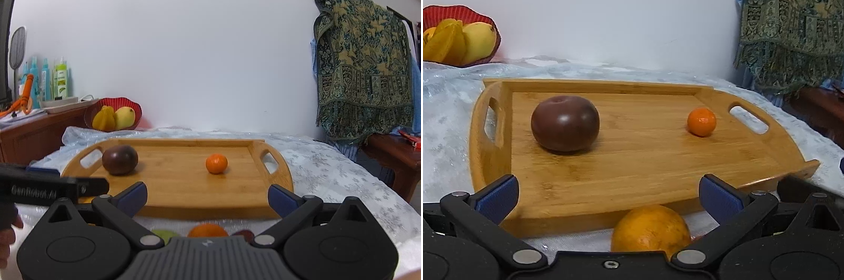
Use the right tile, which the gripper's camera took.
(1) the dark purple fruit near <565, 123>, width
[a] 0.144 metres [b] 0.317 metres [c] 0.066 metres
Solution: c
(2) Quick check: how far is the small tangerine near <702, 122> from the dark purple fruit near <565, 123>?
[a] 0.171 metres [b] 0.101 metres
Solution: a
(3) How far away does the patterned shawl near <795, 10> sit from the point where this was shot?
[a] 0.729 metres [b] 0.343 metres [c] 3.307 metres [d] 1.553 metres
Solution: a
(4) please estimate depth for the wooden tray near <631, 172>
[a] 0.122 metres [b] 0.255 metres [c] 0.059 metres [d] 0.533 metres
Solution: b
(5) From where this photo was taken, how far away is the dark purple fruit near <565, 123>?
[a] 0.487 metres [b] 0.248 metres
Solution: b
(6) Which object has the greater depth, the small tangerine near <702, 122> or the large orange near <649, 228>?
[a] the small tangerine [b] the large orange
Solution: a
